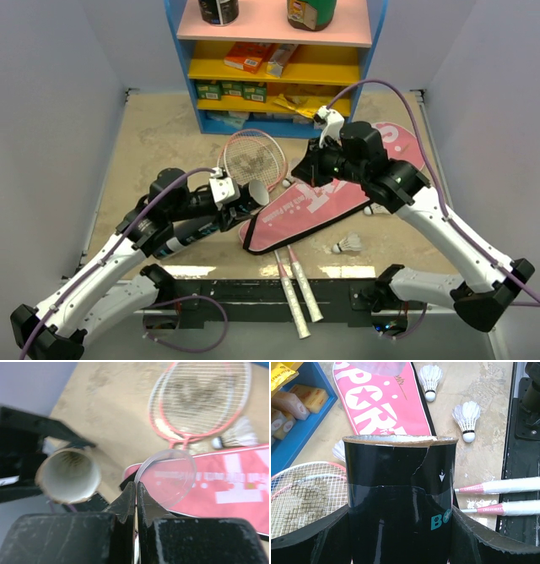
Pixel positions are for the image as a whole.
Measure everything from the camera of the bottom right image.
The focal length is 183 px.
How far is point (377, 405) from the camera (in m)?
0.48
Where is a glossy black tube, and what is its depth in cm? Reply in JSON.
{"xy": [399, 503], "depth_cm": 8.6}
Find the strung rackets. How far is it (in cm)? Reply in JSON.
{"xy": [298, 498], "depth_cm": 39.4}
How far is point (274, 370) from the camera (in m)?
0.36
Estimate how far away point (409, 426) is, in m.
0.44
